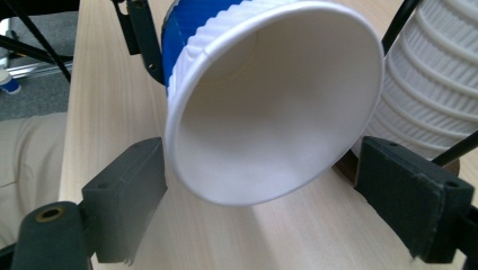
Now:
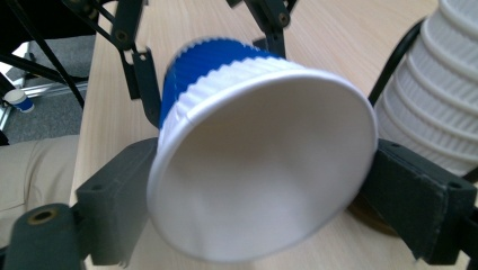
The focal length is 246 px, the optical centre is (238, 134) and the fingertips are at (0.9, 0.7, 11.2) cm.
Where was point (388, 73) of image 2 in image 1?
[396, 30]
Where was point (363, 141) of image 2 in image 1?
[368, 90]
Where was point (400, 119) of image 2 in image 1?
[406, 81]
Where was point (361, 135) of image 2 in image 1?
[367, 84]
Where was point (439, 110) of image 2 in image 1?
[448, 67]
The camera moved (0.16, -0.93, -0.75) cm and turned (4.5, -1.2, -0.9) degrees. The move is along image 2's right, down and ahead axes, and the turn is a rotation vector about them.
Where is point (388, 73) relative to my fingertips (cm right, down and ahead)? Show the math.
Match in image 1: (396, 30)
Lens distortion: small
Corrected for the turn = (396, 30) rotated by (-4.5, 1.2, 0.9) degrees = (400, 53)
Disparity in y = 53 - 73 = -20 px
Pixels from centre = 53 - 134 = -81 px
Depth = (focal length * move down - pixels from centre * move ahead) / disparity = (246 * (-0.93) - (-81) * (-0.75)) / (-20) = (-228.78 - 60.75) / (-20) = -289.53 / (-20) = 14.5 cm
Right of the camera = (x - centre x) * depth / focal length = (388 - 238) * 14.5 / 246 = 8.8 cm
Down from the camera = (y - centre y) * depth / focal length = (73 - 134) * 14.5 / 246 = -3.6 cm
From the fingertips = (right, down, depth) - fingertips = (8.8, -3.6, 14.5) - (0.9, 0.7, 11.2) = (7.9, -4.3, 3.3) cm
If I closed now, would that point be between the fingertips? no
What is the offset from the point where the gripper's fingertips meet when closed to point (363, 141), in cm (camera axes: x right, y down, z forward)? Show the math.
Match in image 1: (368, 90)
Lens distortion: small
Corrected for the turn = (368, 90) rotated by (-4.5, 1.2, 0.9) degrees = (374, 111)
Disparity in y = 111 - 141 = -30 px
Pixels from centre = 111 - 134 = -23 px
Depth = (focal length * move down - pixels from centre * move ahead) / disparity = (246 * (-0.93) - (-23) * (-0.75)) / (-30) = (-228.78 - 17.25) / (-30) = -246.03 / (-30) = 8.2 cm
Right of the camera = (x - centre x) * depth / focal length = (363 - 238) * 8.2 / 246 = 4.2 cm
Down from the camera = (y - centre y) * depth / focal length = (141 - 134) * 8.2 / 246 = 0.2 cm
From the fingertips = (right, down, depth) - fingertips = (4.2, 0.2, 8.2) - (0.9, 0.7, 11.2) = (3.3, -0.5, -3.0) cm
If I closed now, would that point be between the fingertips? maybe
